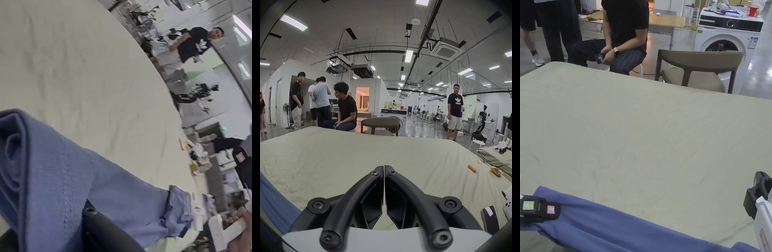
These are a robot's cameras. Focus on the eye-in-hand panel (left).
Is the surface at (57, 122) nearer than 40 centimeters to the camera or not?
Yep

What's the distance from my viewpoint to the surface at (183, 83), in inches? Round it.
Around 214 inches

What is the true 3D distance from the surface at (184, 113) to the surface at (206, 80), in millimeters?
Around 1279 millimeters

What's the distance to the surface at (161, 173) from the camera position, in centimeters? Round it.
Around 59 centimeters

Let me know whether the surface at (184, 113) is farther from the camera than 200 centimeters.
Yep

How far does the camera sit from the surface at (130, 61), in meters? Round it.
Around 0.74 meters

